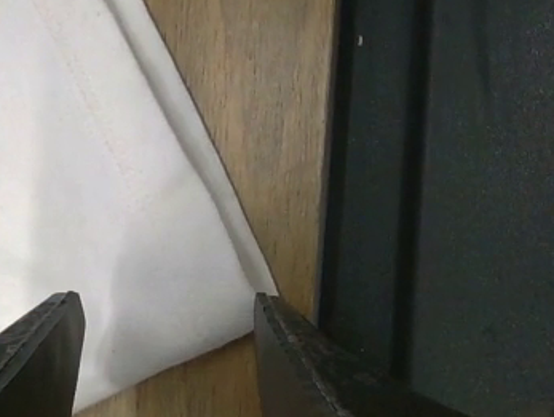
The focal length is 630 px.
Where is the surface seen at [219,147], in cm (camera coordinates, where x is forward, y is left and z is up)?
(16.9, 1.6, 1.6)

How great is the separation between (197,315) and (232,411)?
2.7 cm

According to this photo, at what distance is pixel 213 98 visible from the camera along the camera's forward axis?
171 mm

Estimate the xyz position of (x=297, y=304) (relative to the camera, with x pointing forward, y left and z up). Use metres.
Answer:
(0.162, -0.005, -0.025)

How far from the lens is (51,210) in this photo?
0.17m

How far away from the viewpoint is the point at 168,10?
17.5cm

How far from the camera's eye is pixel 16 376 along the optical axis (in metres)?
0.09

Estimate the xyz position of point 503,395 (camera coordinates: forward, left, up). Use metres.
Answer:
(0.152, -0.052, -0.044)

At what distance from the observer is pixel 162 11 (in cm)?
17.5

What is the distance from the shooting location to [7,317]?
177 mm

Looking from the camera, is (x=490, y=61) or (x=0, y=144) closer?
(x=490, y=61)

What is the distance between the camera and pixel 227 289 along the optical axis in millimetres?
164

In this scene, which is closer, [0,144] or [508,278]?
[508,278]

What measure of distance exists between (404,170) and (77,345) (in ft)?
0.29

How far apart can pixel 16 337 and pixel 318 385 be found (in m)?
0.05

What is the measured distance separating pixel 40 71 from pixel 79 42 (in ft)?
0.05

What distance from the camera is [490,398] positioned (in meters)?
0.15

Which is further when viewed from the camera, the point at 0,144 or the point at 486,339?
the point at 0,144

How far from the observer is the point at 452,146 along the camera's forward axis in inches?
6.24

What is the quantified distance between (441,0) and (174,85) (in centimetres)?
7.1

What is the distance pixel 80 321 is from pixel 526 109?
4.61 inches
